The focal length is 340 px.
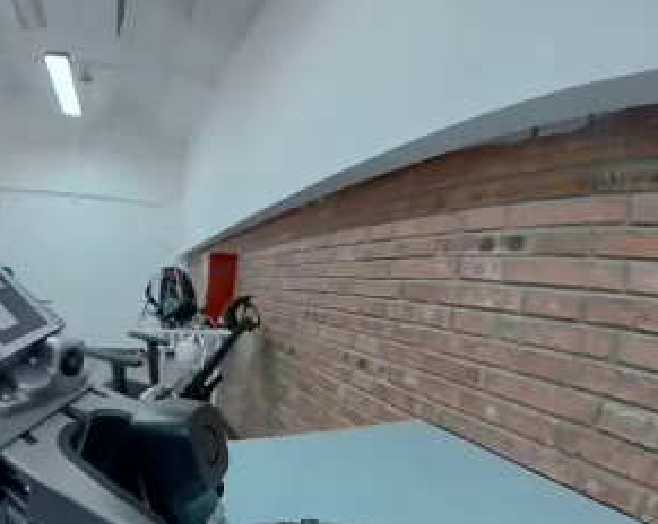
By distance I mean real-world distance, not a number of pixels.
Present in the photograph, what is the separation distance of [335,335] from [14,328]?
1.096 meters

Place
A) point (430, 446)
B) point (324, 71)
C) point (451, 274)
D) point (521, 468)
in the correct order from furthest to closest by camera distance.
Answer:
point (324, 71) → point (451, 274) → point (430, 446) → point (521, 468)

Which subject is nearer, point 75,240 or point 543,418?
point 543,418

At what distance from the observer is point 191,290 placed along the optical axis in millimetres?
2226

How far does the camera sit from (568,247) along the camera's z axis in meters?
0.583

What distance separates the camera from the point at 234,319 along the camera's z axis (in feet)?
4.904

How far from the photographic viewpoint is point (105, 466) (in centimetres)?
15.4

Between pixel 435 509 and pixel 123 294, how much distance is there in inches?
166.34

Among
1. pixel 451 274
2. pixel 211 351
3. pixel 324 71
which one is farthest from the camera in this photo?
pixel 211 351

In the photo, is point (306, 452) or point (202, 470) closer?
point (202, 470)

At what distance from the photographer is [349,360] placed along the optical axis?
108.9 cm

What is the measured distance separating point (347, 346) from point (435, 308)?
0.388 metres

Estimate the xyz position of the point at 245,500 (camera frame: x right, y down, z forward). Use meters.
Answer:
(-0.111, 0.317, 0.376)

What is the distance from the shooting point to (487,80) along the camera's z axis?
634 mm

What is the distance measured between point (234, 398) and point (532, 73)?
2.219 metres

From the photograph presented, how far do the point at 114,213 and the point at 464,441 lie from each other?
437.8cm

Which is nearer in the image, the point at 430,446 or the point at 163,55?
the point at 430,446

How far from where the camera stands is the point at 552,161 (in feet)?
2.081

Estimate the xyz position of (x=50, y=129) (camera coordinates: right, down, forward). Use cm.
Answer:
(-334.4, -184.2, 353.6)

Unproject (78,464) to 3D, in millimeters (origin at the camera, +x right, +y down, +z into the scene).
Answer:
(-116, 87, 113)

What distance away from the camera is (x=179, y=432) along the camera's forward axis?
0.413 ft

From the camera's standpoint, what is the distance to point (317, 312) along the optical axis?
131.5cm

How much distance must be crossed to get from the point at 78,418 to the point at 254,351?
5.825 ft
